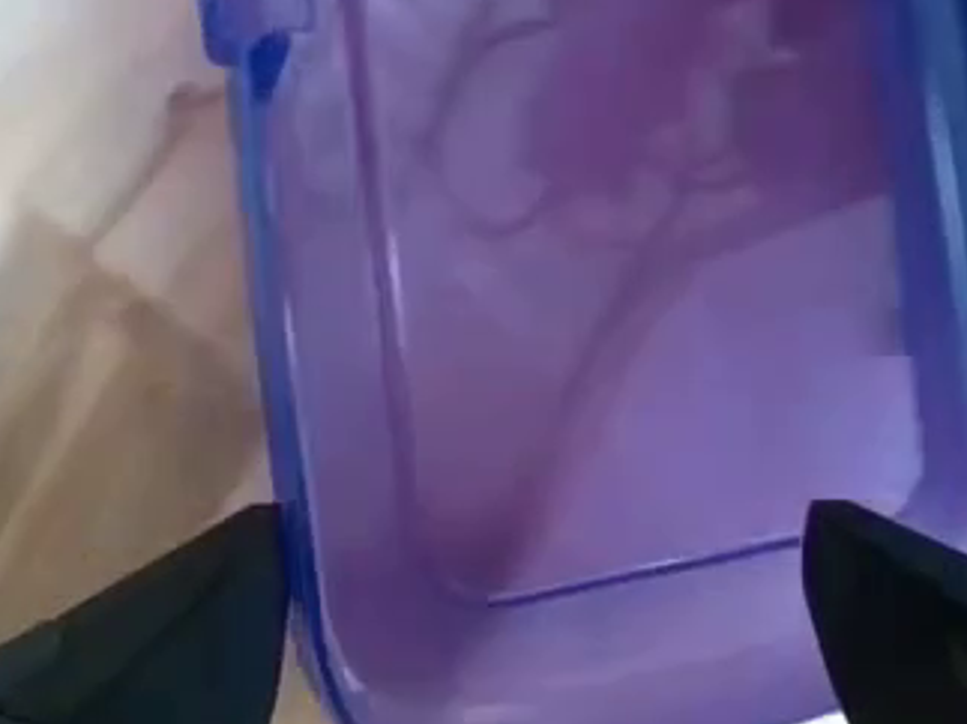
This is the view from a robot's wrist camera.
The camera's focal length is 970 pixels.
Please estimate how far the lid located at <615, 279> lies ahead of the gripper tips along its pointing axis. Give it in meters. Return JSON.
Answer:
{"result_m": 0.05}
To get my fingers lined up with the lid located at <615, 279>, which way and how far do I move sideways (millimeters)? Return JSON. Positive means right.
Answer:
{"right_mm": 13}
